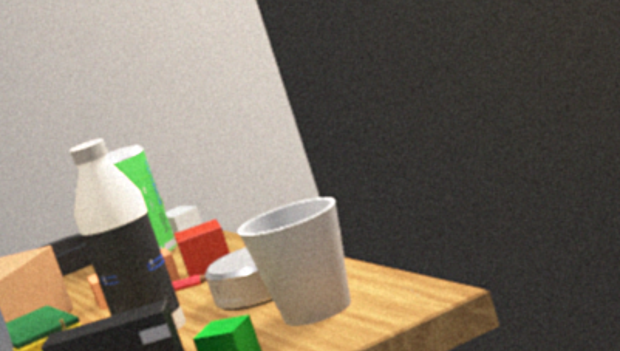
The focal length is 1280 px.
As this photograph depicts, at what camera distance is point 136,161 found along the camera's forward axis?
1.37 m

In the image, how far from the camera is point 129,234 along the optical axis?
1.07m

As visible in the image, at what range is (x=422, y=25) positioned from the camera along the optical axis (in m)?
1.37

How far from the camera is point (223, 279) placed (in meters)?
1.08

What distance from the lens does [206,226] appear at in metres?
1.25

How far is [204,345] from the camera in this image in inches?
36.52

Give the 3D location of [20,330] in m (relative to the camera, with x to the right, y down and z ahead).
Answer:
(-0.256, 0.137, 1.114)

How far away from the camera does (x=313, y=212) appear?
1.03m

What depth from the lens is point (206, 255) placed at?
48.45 inches

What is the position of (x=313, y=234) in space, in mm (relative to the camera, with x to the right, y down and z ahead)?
(2, 44, 972)

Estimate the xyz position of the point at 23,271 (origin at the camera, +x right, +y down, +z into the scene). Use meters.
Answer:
(-0.277, 0.093, 1.225)

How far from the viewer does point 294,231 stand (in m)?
0.97
